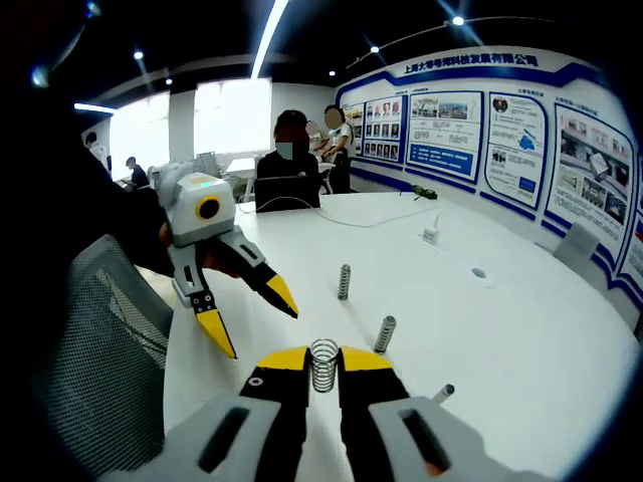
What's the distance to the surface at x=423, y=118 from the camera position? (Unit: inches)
84.2

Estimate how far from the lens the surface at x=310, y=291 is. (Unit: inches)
13.3

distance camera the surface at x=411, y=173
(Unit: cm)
264.4

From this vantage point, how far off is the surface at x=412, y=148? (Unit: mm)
2490

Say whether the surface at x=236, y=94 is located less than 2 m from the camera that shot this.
No

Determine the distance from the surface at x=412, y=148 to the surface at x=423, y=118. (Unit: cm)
46.3

